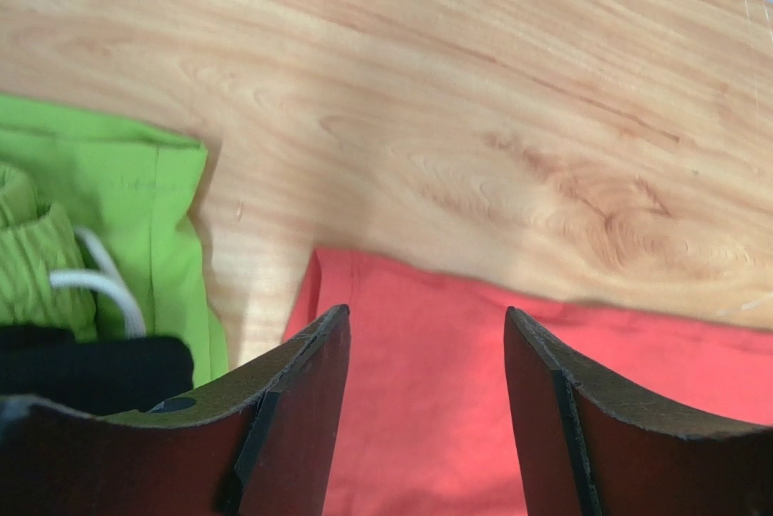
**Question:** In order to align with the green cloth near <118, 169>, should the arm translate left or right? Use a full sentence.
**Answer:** For alignment with the green cloth near <118, 169>, the direction of travel is left.

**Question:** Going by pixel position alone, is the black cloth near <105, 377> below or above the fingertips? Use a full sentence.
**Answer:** The black cloth near <105, 377> appears below the fingertips in the shot.

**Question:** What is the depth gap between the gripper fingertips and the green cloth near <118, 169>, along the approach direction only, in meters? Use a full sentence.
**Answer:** Measured along the approach axis, the fingertips are short of the green cloth near <118, 169> by 0.067 m.

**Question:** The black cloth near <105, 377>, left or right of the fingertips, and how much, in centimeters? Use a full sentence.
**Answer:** In the left-right direction, the black cloth near <105, 377> is displaced from the claw by 10.4 cm left.

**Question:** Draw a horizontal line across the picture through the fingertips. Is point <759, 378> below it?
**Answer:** Yes.

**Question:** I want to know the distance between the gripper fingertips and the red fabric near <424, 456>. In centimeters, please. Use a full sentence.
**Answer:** The red fabric near <424, 456> is located 14.4 cm from the end effector's fingertips.

